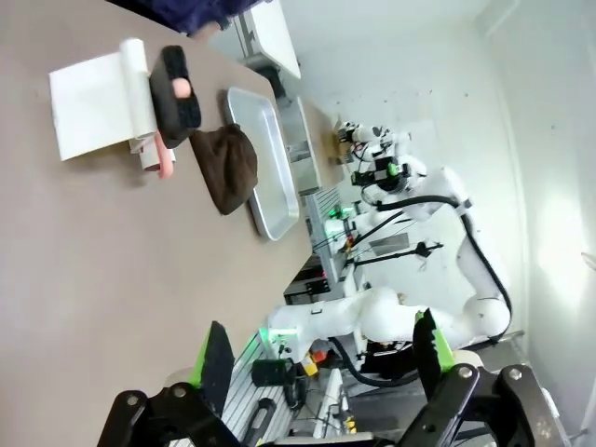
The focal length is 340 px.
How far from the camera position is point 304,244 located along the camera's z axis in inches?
42.24

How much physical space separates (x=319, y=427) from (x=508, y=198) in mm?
3415

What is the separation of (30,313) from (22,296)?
0.053 ft

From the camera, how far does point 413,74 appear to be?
3433 millimetres

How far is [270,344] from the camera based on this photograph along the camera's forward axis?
98.3 cm

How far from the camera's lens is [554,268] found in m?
2.640

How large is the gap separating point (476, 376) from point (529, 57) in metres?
3.300

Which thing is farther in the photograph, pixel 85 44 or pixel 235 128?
pixel 235 128

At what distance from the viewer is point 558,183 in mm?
2322

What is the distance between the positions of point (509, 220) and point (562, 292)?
1137 millimetres

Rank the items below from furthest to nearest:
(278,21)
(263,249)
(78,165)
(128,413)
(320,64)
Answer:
1. (320,64)
2. (278,21)
3. (263,249)
4. (78,165)
5. (128,413)

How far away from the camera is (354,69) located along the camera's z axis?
3.641 meters

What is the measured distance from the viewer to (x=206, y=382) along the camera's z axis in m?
0.105

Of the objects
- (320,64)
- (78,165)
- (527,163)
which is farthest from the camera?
(320,64)

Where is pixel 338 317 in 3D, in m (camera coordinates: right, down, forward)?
(0.099, 0.225, 0.969)

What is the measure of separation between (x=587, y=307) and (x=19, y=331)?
3.160 metres

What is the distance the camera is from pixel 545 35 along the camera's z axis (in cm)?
179.4

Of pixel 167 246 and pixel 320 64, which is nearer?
pixel 167 246

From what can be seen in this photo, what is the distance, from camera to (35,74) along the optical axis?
23.8 cm

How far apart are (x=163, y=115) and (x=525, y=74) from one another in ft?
10.956

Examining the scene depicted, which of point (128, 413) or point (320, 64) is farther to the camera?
point (320, 64)

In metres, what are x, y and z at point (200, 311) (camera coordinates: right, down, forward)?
(-0.155, 0.106, 0.479)

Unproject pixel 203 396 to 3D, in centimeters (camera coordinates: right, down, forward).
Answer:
(-3.3, 5.0, 9.8)
